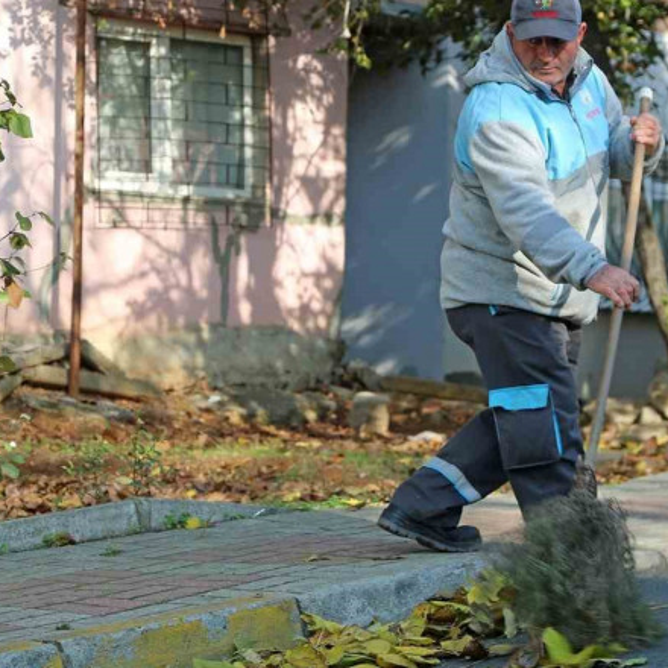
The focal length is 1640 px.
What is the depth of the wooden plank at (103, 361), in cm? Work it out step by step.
Opposite edges: (81, 340), (125, 376)
Real span ≈ 41.2 cm
Apparent span = √((125 − 81)² + (376 − 340)²) = 57 px
Depth = focal length × real span ÷ apparent span = 1640 × 41.2 ÷ 57 = 1185.4 cm
